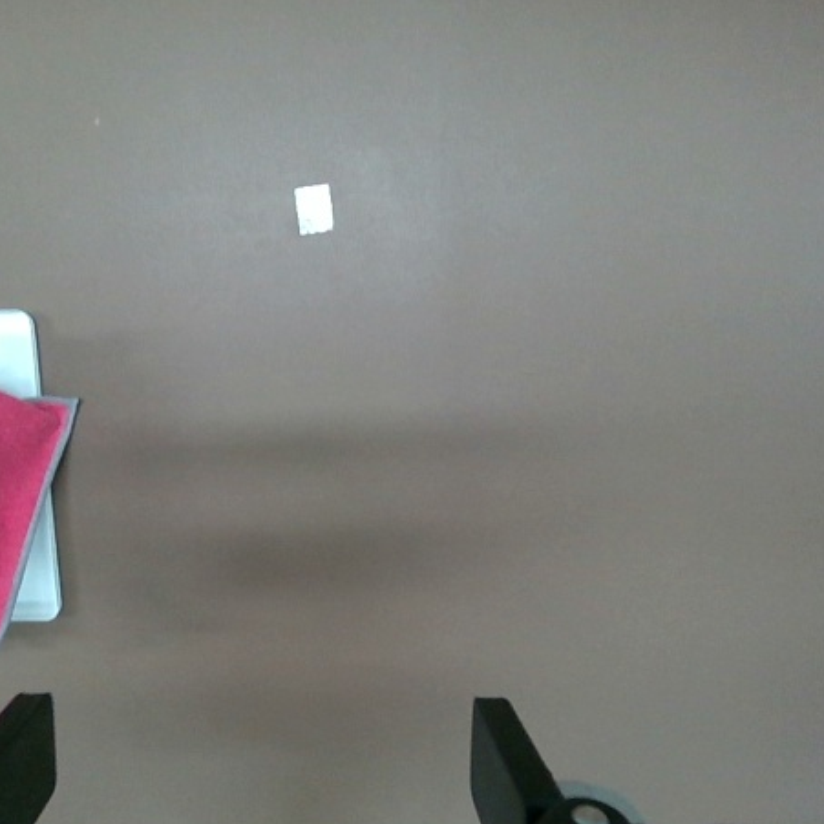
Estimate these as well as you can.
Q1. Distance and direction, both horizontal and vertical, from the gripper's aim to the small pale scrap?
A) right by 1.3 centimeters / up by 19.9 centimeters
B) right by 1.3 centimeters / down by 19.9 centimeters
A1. A)

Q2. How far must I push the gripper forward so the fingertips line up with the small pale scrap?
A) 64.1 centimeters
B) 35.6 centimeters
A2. B)

